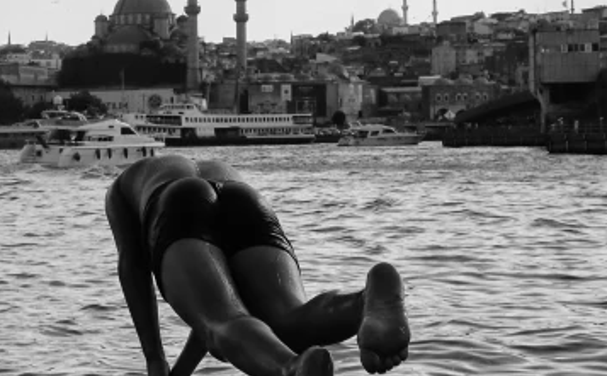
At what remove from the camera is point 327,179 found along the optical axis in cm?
4213

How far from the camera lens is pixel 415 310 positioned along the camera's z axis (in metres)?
10.7

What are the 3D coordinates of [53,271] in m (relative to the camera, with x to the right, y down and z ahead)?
(-2.70, 0.90, 14.79)

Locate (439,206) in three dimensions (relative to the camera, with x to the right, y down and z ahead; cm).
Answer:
(260, 36, 2659)

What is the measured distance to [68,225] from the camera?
911 inches

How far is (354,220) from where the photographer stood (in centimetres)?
2275

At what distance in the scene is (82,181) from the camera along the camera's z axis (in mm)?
46184

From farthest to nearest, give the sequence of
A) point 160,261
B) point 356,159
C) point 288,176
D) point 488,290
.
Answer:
point 356,159, point 288,176, point 488,290, point 160,261

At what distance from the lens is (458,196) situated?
30.7m

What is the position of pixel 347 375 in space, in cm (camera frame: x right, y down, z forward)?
(25, 107, 794)

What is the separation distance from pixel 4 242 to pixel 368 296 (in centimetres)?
1745

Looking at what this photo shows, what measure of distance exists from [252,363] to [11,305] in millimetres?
9428

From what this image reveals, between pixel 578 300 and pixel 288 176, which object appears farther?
pixel 288 176

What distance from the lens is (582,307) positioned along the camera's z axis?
35.3 feet

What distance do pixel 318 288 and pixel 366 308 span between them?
9.53 meters

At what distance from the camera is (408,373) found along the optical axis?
7952 mm

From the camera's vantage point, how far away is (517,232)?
19.2 meters

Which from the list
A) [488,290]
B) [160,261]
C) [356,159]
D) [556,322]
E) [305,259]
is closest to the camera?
[160,261]

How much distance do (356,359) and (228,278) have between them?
19.2ft

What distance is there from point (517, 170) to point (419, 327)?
1454 inches

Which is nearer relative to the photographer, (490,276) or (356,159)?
(490,276)

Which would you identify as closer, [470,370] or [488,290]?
[470,370]

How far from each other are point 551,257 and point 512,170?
3122 cm
